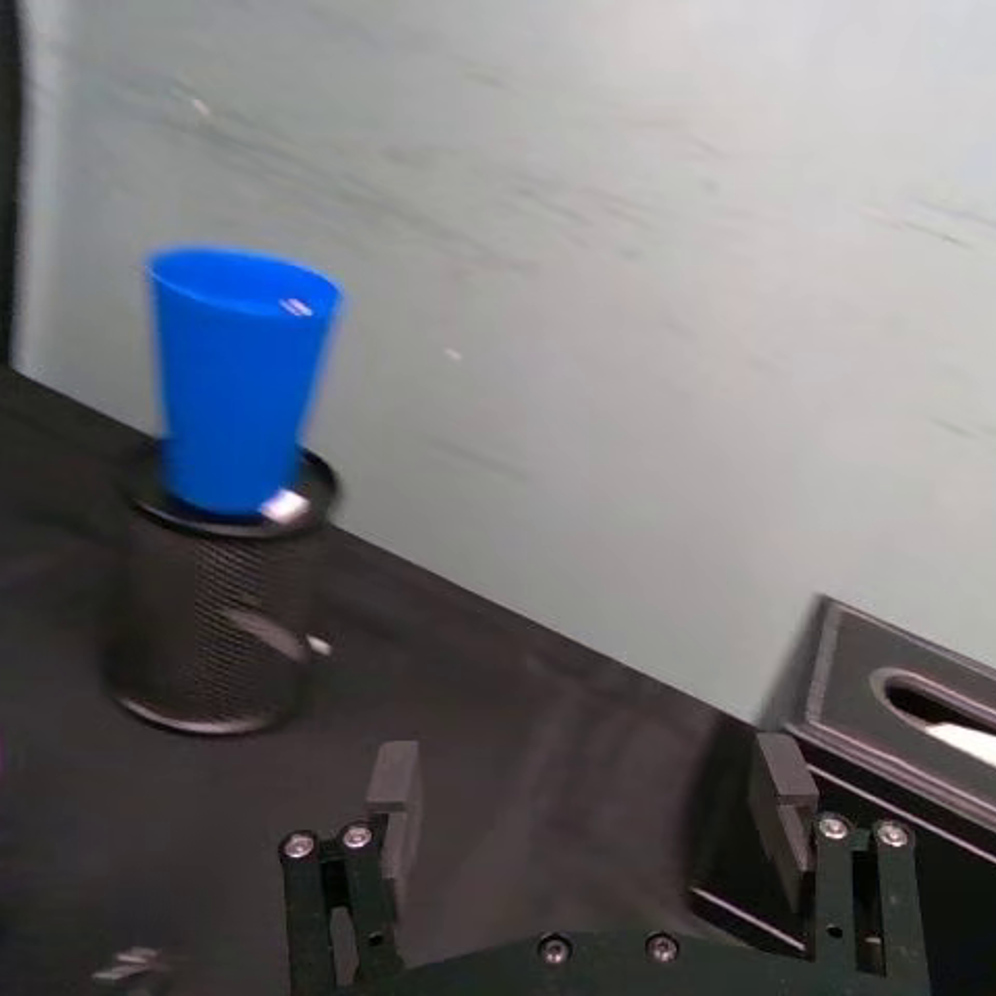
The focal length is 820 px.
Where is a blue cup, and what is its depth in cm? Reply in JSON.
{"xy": [243, 316], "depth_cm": 24.9}
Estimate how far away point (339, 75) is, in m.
0.735
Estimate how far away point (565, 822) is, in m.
0.337
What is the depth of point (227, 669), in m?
0.314
